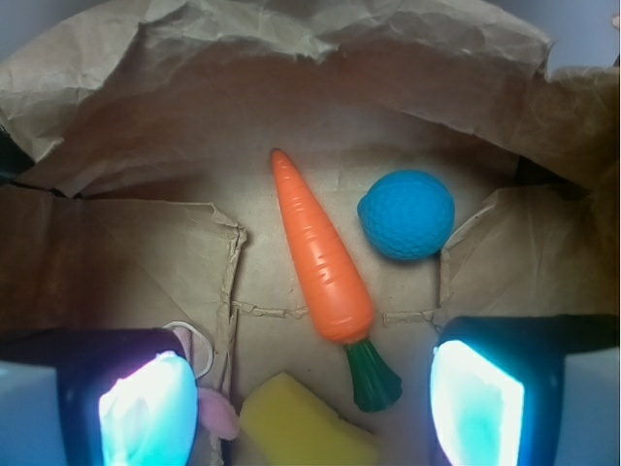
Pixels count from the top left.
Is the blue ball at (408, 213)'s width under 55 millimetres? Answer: yes
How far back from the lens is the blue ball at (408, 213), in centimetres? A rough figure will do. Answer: 13 centimetres
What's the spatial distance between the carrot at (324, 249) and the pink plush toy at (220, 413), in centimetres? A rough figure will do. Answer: 8 centimetres
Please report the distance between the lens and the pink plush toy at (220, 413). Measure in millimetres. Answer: 136 millimetres
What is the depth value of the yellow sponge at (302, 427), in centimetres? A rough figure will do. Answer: 13 centimetres
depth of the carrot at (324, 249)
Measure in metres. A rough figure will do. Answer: 0.14 metres
